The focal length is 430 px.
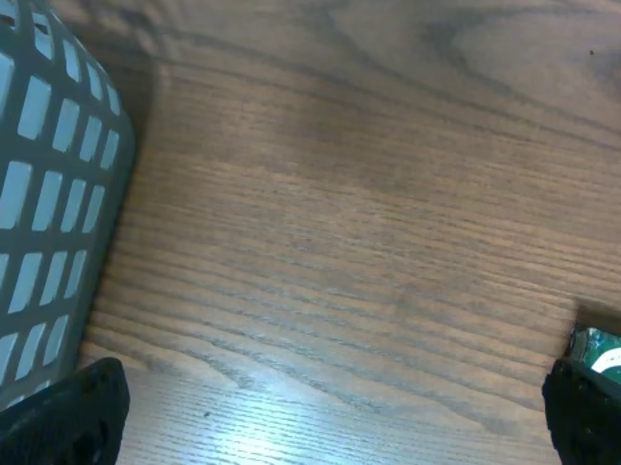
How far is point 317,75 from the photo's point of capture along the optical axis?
0.290 metres

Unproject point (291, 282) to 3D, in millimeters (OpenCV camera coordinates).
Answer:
(-12, 32, 283)

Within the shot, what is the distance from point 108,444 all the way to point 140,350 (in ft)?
0.686

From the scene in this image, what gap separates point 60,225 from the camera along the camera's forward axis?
0.210 meters

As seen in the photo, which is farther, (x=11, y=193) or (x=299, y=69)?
(x=299, y=69)

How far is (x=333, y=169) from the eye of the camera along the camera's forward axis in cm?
28.5

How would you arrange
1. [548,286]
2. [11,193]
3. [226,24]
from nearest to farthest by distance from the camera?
[11,193], [548,286], [226,24]

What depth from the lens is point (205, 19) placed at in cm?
29.8

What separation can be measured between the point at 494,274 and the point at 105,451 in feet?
0.801

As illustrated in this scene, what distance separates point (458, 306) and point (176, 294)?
7.23 inches

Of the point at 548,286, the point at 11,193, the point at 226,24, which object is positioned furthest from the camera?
the point at 226,24

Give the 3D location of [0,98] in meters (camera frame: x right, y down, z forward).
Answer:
(-0.106, -0.046, 0.153)

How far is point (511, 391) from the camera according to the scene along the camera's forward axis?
268 mm

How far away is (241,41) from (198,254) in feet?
0.481

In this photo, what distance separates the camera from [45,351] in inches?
8.95

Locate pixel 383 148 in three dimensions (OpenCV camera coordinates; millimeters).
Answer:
(49, -56, 284)

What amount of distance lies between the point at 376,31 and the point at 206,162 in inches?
5.70

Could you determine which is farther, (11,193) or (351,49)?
(351,49)

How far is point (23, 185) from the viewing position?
175 mm

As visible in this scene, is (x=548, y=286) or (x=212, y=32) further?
(x=212, y=32)

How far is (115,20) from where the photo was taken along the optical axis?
0.302 meters

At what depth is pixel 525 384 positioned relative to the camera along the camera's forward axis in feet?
0.879

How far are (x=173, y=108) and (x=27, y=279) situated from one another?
150 mm
